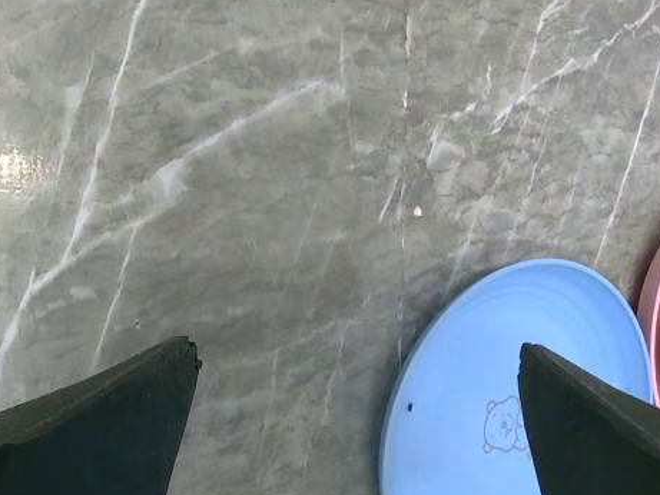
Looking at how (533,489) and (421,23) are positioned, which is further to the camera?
(533,489)

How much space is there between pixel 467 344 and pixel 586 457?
0.203 metres

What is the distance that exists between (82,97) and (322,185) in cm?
10.3

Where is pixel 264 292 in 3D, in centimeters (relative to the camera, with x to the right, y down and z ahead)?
(-2.9, 2.0, 25.3)

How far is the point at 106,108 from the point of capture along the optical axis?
22.6 cm

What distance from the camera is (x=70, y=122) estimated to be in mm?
221

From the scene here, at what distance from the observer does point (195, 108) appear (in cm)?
24.0

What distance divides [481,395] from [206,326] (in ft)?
0.513

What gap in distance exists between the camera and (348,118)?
27.0 cm

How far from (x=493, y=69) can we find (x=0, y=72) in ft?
0.754

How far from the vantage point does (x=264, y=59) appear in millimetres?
252

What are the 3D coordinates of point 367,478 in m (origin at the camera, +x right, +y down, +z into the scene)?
(0.019, 0.118, 0.277)

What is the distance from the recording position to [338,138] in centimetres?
26.8

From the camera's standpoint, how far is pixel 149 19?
232mm

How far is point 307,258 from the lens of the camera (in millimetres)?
262

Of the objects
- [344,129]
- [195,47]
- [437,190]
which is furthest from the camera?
[437,190]

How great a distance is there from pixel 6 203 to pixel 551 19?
29.6 cm

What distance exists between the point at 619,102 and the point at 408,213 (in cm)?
17.9

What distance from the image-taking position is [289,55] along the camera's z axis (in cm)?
25.7

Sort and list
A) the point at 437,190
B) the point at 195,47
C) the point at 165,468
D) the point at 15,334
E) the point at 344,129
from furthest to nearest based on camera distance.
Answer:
the point at 437,190
the point at 344,129
the point at 195,47
the point at 15,334
the point at 165,468

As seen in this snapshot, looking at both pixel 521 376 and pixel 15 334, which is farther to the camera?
pixel 15 334

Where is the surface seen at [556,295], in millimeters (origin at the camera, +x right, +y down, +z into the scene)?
(129, 27, 309)

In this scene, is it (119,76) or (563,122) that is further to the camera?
(563,122)
